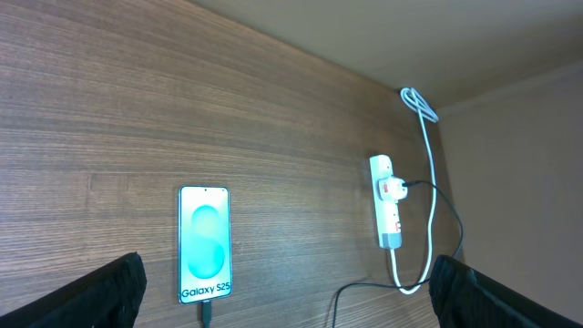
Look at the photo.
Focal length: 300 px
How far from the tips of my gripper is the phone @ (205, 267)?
31.8 centimetres
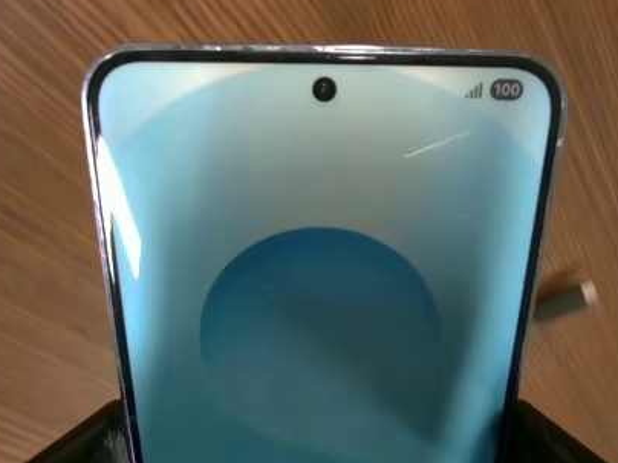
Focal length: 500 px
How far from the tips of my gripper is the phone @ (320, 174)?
5.0 centimetres
